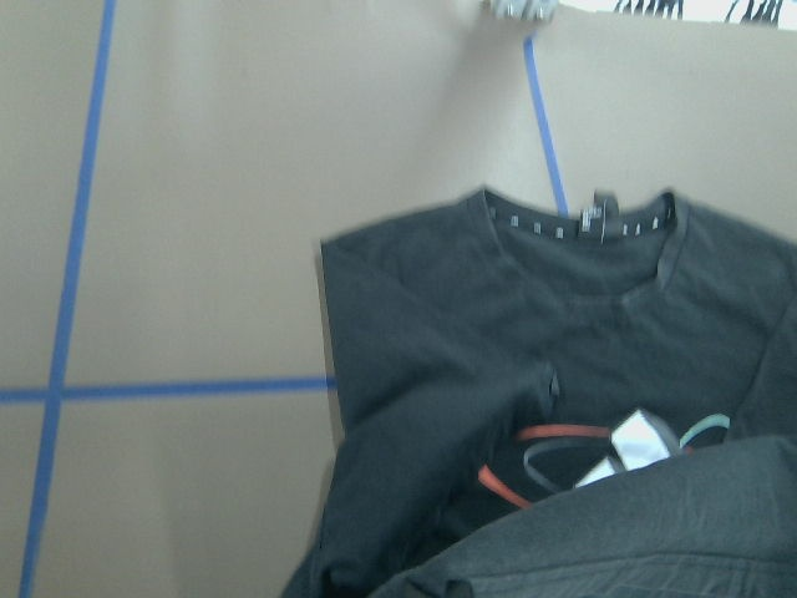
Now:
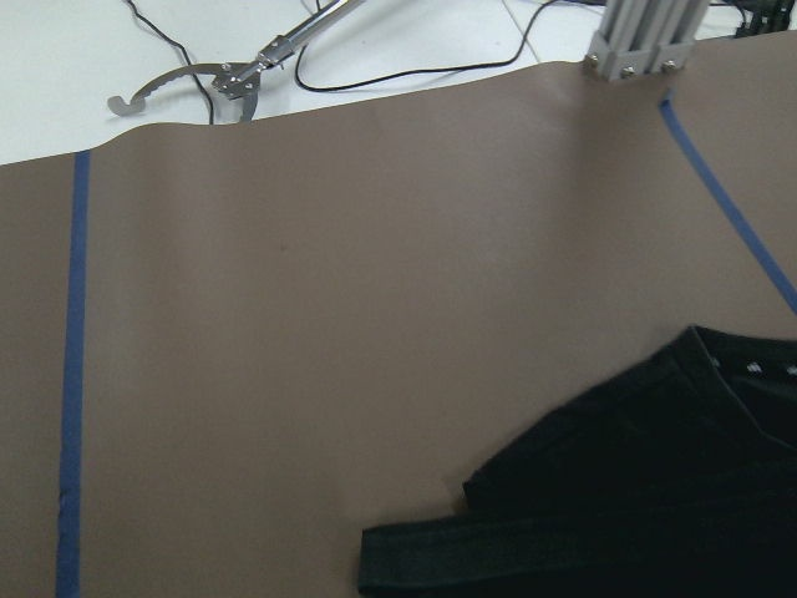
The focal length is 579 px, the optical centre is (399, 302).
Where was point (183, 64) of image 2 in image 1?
out of view
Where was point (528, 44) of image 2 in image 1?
out of view
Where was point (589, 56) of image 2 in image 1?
out of view
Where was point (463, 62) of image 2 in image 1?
out of view
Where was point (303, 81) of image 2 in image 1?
out of view
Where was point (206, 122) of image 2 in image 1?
out of view
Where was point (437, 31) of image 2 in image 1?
out of view
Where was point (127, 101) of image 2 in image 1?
out of view
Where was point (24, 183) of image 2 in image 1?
out of view
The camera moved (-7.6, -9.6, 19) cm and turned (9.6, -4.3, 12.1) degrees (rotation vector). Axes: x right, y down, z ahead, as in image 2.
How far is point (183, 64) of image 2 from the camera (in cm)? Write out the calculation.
Match in image 1: out of view, so can't triangulate
Estimated depth ≈ 60.6 cm
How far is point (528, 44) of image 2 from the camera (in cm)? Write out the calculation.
Match in image 1: out of view, so can't triangulate
Estimated depth ≈ 62.3 cm
